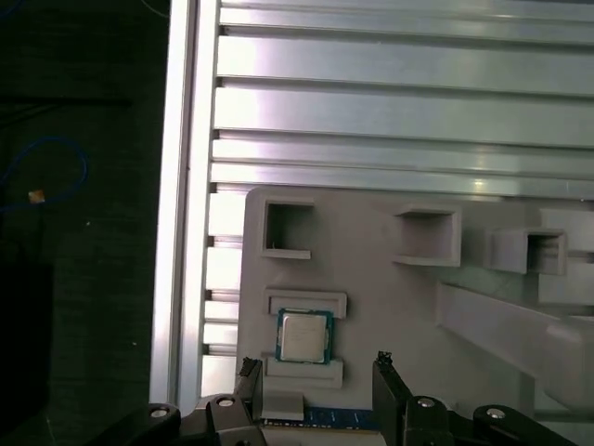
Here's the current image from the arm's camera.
The distance between the camera and point (515, 380) comes out to twenty-seven centimetres.
Point (349, 44) lies at roughly twenty-eight centimetres from the camera.
Of the cpu at (303, 337) and point (135, 102), the one with the larger depth is point (135, 102).
In camera coordinates, point (265, 123) has a depth of twenty-seven centimetres.
The 3D distance between point (265, 123) and the cpu at (303, 337) comes to sixteen centimetres.
The Euclidean distance from point (515, 380) to point (565, 24) measures twenty-seven centimetres.
The depth offset of point (71, 118) relative to point (565, 24) is eighty-four centimetres.
The z-distance from the camera to point (56, 261) is one hundred ten centimetres.
